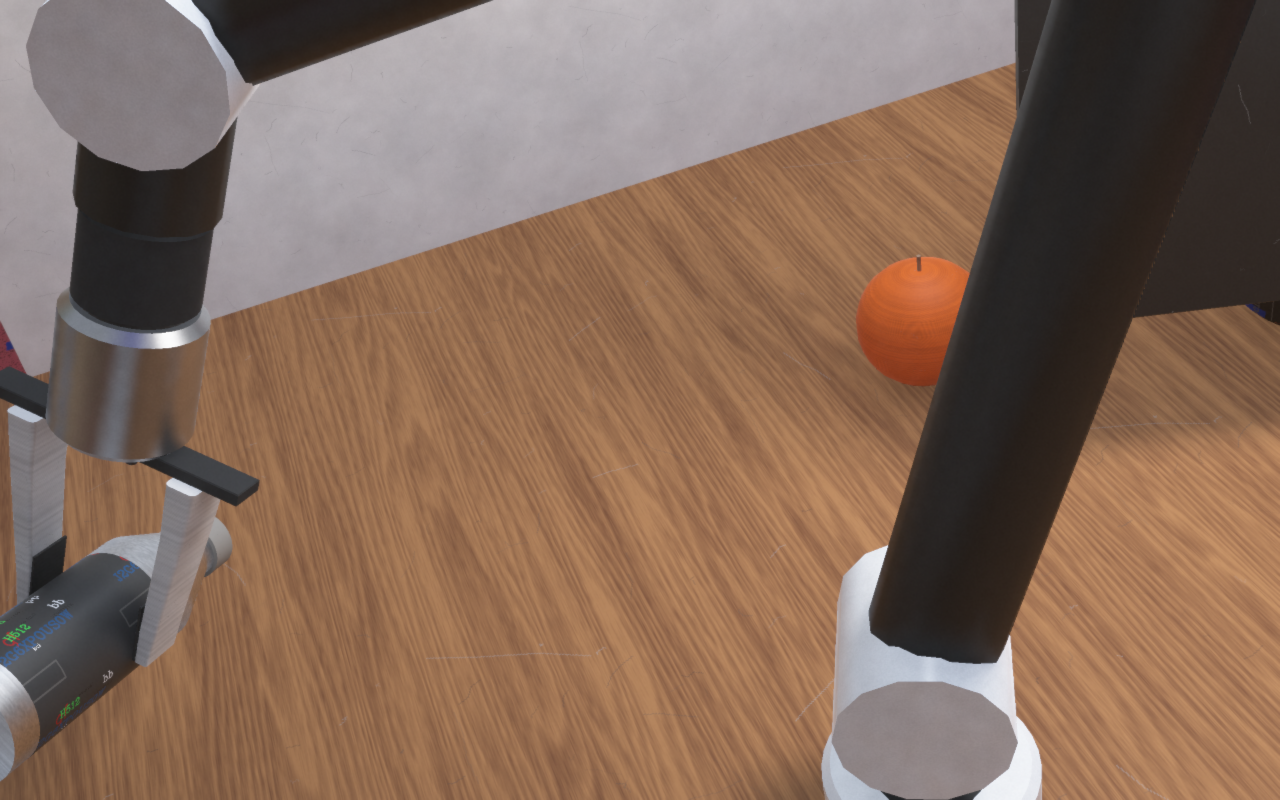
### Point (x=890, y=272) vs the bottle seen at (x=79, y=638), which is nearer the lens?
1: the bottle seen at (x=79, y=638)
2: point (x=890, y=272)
1

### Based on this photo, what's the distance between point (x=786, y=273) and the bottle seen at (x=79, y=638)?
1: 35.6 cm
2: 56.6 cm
2

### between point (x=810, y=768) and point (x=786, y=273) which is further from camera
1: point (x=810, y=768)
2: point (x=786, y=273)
2

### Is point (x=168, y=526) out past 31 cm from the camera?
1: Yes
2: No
1

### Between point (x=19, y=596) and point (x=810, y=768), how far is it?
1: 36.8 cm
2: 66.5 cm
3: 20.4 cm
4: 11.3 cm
1

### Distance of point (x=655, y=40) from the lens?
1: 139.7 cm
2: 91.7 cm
1

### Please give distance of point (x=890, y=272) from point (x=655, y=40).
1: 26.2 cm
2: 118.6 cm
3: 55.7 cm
3

